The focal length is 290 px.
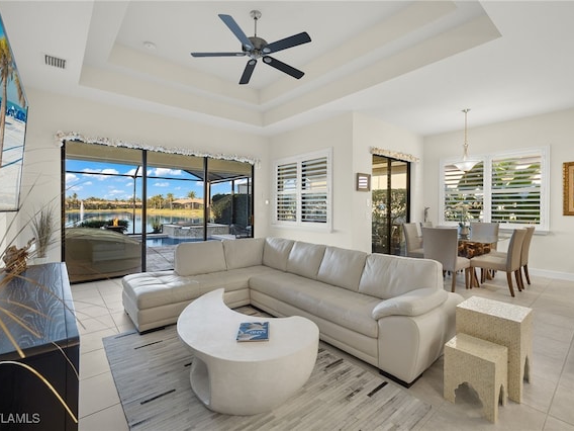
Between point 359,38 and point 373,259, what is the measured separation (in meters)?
2.80

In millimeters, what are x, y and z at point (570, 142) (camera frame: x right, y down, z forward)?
(4817, -1244, 4801)

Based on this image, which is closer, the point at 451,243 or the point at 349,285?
the point at 349,285

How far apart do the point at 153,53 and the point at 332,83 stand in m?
2.65

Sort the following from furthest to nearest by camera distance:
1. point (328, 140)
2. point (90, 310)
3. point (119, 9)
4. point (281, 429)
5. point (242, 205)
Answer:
point (242, 205) > point (328, 140) > point (90, 310) > point (119, 9) > point (281, 429)

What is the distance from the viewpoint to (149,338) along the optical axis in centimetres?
283

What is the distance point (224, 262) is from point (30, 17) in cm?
307

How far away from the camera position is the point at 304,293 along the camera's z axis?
2875mm

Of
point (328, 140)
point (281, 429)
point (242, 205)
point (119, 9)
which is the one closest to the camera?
point (281, 429)

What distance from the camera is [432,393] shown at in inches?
78.6

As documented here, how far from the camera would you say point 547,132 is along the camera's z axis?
5.04 meters

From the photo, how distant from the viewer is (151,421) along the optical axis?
1764mm

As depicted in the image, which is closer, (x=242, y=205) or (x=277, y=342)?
(x=277, y=342)

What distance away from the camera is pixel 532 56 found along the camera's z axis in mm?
3131

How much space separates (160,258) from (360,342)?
4785 millimetres

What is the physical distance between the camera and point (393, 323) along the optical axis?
2081mm

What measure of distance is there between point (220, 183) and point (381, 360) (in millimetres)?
4817

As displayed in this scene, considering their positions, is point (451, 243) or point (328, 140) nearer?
point (451, 243)

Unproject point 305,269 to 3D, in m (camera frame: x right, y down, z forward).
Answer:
(0.23, 0.66, 3.52)

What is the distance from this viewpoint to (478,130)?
5.85 meters

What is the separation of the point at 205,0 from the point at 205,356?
3.41 m

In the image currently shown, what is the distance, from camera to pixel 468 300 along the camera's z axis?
2.23 meters

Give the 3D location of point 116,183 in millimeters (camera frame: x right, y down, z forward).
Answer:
(-2919, -547, 5057)
